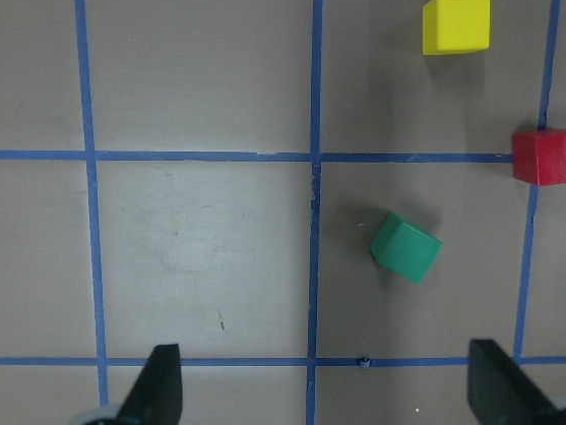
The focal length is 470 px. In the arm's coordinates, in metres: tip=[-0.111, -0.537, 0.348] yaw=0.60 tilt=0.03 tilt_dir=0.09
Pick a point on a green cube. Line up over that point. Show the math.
Green cube: at (401, 247)
Going straight down, the gripper lands at: (289, 194)
Gap right in the image ≈ 0.109 m
Gap up in the image ≈ -0.048 m
Image right, in the arm's axes = (cos(yaw), sin(yaw)) = (cos(0.60), sin(0.60)) = (0.825, 0.565)
Image up, in the arm's axes = (-sin(yaw), cos(yaw)) = (-0.565, 0.825)
Move = gap right * image right + gap up * image up = 0.109 * (0.825, 0.565) + (-0.048) * (-0.565, 0.825) = (0.117, 0.022) m
New position = tip + move = (-0.111, -0.537) + (0.117, 0.022) = (0.006, -0.515) m
Distance to move = sqrt(0.117^2 + 0.022^2) = 0.119 m
Already lined up (within 0.02 m)? 0.119 >= 0.02, so no
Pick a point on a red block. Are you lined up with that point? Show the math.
Red block: at (549, 156)
Going straight down, the gripper lands at: (289, 194)
Gap right in the image ≈ 0.253 m
Gap up in the image ≈ 0.040 m
Image right, in the arm's axes = (cos(yaw), sin(yaw)) = (cos(0.60), sin(0.60)) = (0.825, 0.565)
Image up, in the arm's axes = (-sin(yaw), cos(yaw)) = (-0.565, 0.825)
Move = gap right * image right + gap up * image up = 0.253 * (0.825, 0.565) + 0.040 * (-0.565, 0.825) = (0.186, 0.176) m
New position = tip + move = (-0.111, -0.537) + (0.186, 0.176) = (0.075, -0.361) m
Distance to move = sqrt(0.186^2 + 0.176^2) = 0.256 m
Lined up (within 0.02 m)? 0.256 >= 0.02, so no
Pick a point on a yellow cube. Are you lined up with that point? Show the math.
Yellow cube: at (456, 18)
Going straight down, the gripper lands at: (289, 194)
Gap right in the image ≈ 0.155 m
Gap up in the image ≈ 0.170 m
Image right, in the arm's axes = (cos(yaw), sin(yaw)) = (cos(0.60), sin(0.60)) = (0.825, 0.565)
Image up, in the arm's axes = (-sin(yaw), cos(yaw)) = (-0.565, 0.825)
Move = gap right * image right + gap up * image up = 0.155 * (0.825, 0.565) + 0.170 * (-0.565, 0.825) = (0.032, 0.228) m
New position = tip + move = (-0.111, -0.537) + (0.032, 0.228) = (-0.079, -0.309) m
Distance to move = sqrt(0.032^2 + 0.228^2) = 0.230 m
Lined up (within 0.02 m)? 0.230 >= 0.02, so no
